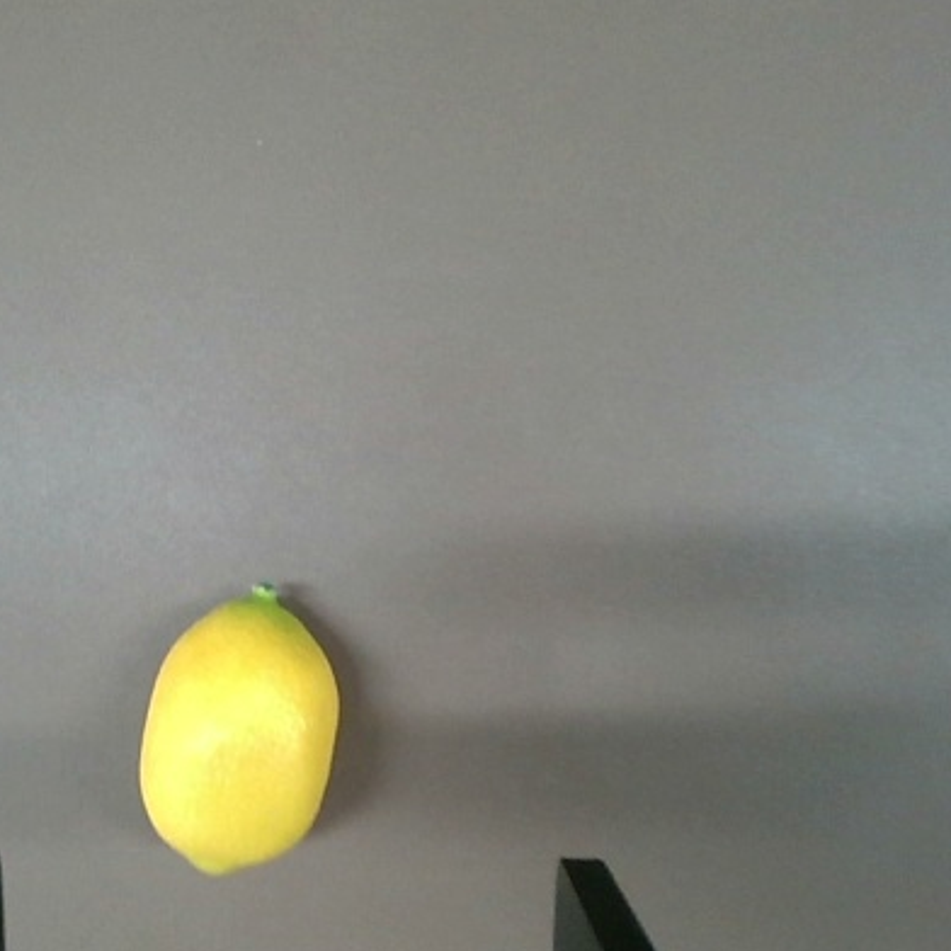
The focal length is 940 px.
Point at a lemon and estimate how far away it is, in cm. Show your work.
Location: (238, 733)
Edge pixels: (212, 875), (270, 585)
Apparent size = √((270 - 212)² + (875 - 585)²) = 296 px
Actual size ≈ 9.6 cm
Depth = focal length · actual size / apparent size = 940 · 9.6 / 296 = 30.5 cm
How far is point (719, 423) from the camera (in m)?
0.324
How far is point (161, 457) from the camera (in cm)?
34.0
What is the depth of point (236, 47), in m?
0.332
